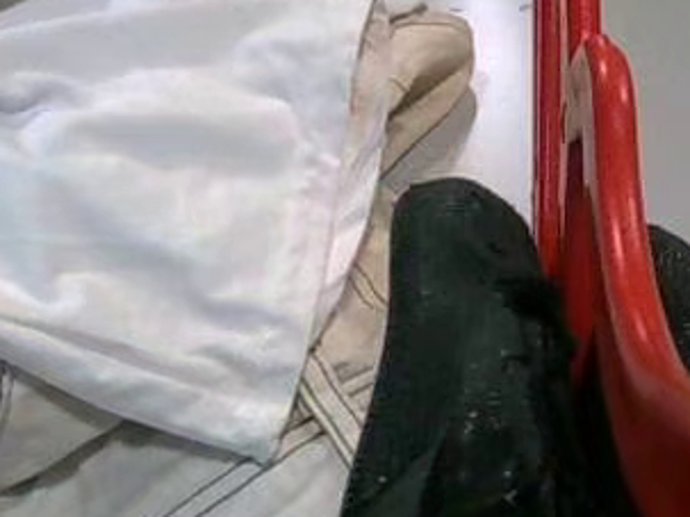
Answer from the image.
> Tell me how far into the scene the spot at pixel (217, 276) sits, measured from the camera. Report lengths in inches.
~9.6 inches
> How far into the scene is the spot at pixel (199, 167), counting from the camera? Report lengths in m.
~0.258 meters
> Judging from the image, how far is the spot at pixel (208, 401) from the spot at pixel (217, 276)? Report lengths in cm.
~3.2 centimeters
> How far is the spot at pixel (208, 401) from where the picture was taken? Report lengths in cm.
~23.2 centimeters
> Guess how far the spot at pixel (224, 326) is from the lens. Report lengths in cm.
~23.8 centimeters
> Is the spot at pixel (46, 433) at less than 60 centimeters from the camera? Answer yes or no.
yes
